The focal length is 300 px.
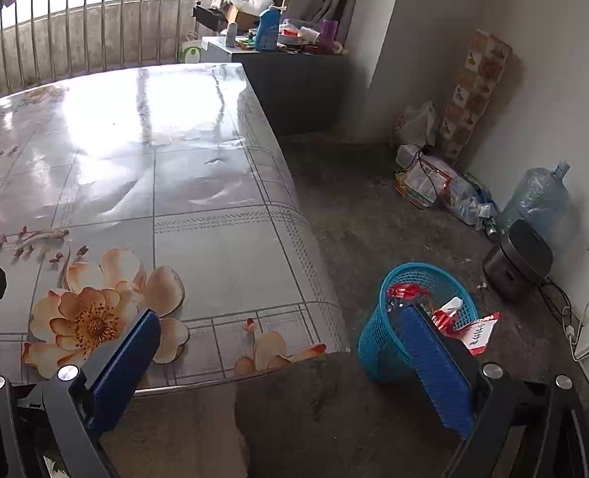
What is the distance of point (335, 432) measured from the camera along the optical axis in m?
0.55

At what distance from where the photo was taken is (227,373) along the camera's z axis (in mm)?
162

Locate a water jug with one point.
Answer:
(533, 194)

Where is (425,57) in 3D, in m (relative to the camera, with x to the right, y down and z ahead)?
(0.667, -0.895, 1.179)

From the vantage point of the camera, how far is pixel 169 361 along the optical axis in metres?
0.16

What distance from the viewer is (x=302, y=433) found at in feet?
1.78

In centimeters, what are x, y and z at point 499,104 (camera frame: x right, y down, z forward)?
(108.0, -68.4, 115.9)

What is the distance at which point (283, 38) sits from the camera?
106.6 cm

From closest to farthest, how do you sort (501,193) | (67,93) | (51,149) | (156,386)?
1. (156,386)
2. (51,149)
3. (67,93)
4. (501,193)

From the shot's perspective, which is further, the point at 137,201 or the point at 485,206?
the point at 485,206

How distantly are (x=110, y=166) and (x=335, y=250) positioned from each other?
73.3cm

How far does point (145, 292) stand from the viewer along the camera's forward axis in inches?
7.19

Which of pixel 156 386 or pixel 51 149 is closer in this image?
pixel 156 386

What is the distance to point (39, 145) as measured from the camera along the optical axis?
0.878ft

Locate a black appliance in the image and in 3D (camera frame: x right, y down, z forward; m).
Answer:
(518, 257), at (0.759, 0.069, 0.797)

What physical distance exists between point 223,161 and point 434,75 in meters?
1.49

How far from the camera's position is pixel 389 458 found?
518mm

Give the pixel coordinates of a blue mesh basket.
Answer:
[378,344]

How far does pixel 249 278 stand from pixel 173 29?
2460 millimetres

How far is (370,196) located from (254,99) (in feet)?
2.60
